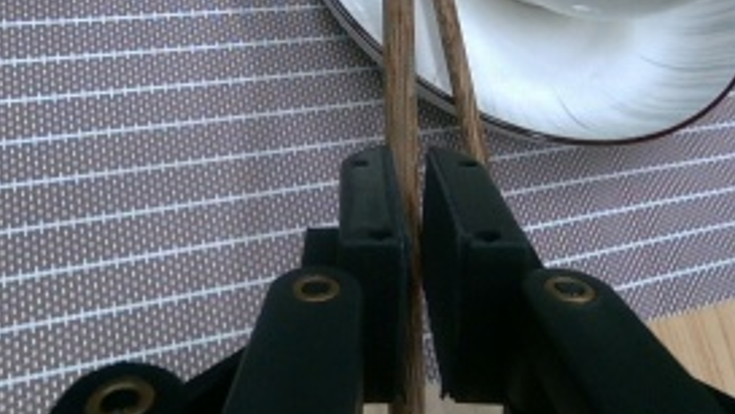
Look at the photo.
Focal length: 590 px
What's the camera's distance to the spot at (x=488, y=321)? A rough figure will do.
8 centimeters
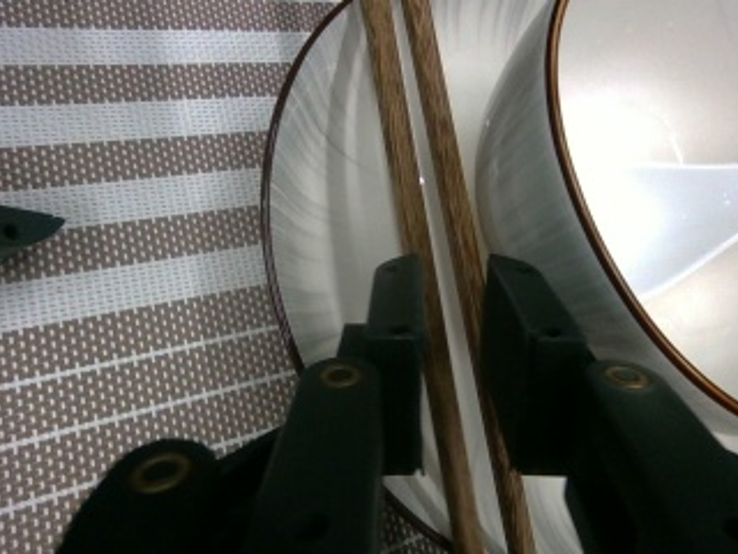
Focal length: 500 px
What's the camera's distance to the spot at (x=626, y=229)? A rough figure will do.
14 centimeters
